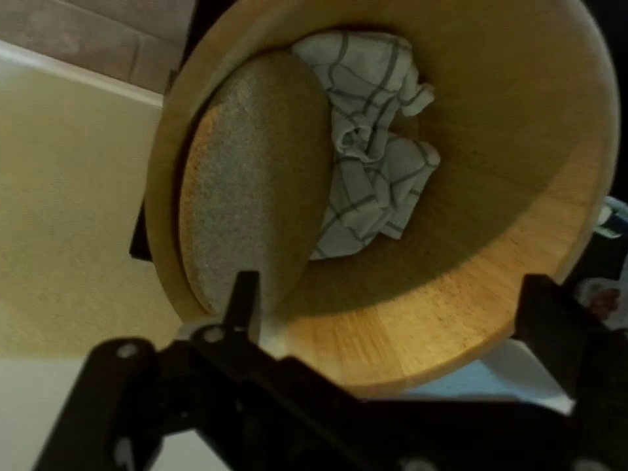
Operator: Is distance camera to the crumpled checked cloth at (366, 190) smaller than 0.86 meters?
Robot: Yes
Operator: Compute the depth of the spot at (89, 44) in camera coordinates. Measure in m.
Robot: Around 0.959 meters
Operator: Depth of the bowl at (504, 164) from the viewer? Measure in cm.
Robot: Around 38.5 centimeters
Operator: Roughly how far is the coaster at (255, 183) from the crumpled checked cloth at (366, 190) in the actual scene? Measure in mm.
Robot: Around 119 millimeters
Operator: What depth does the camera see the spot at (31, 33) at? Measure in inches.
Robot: Around 36.3 inches
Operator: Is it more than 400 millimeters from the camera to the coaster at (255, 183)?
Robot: No
